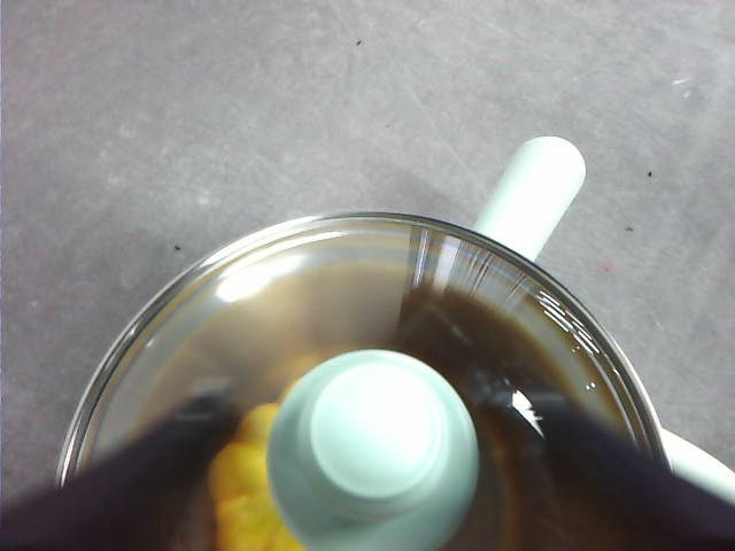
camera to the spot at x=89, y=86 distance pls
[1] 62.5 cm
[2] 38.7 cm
[2] 38.7 cm

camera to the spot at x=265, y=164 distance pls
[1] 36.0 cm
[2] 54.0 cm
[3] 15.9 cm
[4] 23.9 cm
[1] 36.0 cm

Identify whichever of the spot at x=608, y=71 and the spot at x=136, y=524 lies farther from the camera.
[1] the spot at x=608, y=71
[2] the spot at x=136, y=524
[1] the spot at x=608, y=71

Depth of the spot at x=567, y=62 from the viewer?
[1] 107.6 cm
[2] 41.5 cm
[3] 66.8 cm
[2] 41.5 cm

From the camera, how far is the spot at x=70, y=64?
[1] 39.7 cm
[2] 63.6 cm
[1] 39.7 cm

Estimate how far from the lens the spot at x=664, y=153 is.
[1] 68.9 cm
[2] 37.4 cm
[2] 37.4 cm

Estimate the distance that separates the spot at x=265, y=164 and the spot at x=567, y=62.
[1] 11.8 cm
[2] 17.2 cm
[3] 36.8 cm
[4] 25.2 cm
[4] 25.2 cm

